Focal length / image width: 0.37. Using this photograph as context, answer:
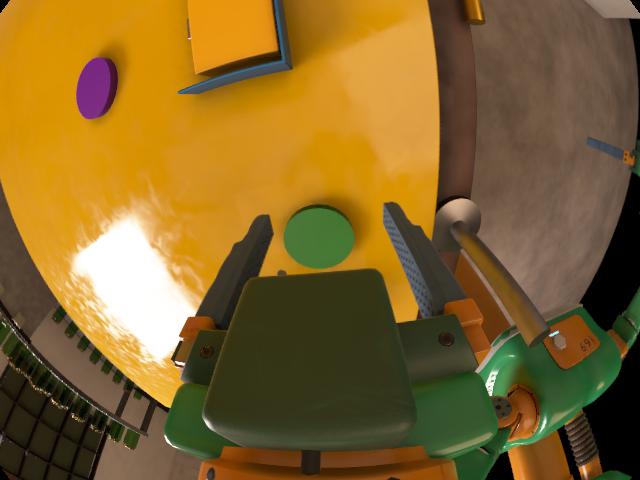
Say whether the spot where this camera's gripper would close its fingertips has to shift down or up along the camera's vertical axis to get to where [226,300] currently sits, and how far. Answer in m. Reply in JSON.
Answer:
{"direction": "down", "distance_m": 0.041}

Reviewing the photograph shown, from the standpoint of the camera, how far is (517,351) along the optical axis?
24.4 cm

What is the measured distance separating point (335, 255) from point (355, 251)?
0.024 metres

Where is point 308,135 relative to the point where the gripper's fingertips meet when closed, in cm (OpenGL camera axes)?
(-1.5, 7.4, -2.0)

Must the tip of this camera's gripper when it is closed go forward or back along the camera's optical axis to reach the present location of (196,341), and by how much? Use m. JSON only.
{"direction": "back", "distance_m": 0.106}

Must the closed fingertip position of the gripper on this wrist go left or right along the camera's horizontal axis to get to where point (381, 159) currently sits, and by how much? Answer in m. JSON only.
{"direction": "right", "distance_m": 0.050}

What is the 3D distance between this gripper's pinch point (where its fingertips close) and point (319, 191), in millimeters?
56

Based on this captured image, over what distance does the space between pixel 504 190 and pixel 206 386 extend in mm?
1358

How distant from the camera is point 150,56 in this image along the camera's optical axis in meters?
0.138

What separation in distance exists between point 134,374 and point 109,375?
3.811 meters

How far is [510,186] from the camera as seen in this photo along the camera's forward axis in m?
0.926

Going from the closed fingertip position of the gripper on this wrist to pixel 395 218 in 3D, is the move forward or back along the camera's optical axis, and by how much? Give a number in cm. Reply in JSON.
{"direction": "back", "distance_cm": 3.0}

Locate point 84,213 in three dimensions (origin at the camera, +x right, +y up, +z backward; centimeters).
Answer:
(-35.5, 4.0, -22.8)

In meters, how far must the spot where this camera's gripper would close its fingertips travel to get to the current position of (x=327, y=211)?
0.048

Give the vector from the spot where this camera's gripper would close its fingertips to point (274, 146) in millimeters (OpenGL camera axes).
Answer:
(-45, 66, -26)

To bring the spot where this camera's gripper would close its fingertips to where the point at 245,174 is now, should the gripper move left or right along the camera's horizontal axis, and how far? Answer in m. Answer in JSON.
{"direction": "left", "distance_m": 0.074}

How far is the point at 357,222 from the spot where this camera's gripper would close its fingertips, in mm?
71

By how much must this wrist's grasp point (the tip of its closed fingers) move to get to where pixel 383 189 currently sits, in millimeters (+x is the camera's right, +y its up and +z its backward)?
(54, 32, -44)

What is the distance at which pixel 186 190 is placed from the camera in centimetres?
21.5

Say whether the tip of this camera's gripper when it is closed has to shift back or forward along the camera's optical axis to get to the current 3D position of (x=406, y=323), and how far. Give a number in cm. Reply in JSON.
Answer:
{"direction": "back", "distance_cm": 10.7}
